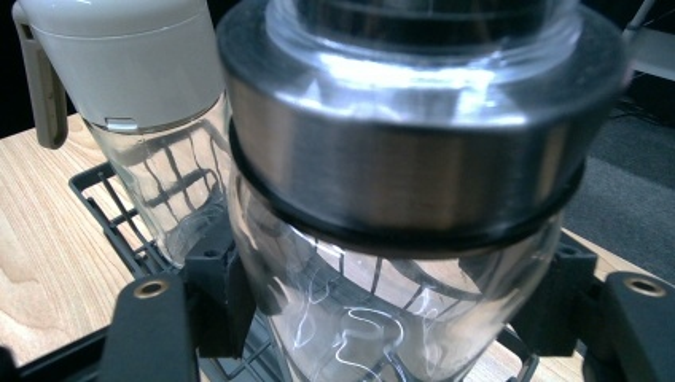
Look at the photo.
Which sits closer to the camera, the point at <131, 191> or the point at <591, 199>, in this frame?
A: the point at <131, 191>
B: the point at <591, 199>
A

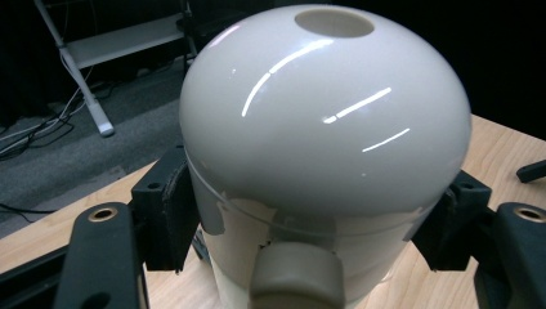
Which sits closer to the camera, the glossy dome near <322, 110> or the point at <486, 121>, in this frame?
A: the glossy dome near <322, 110>
B: the point at <486, 121>
A

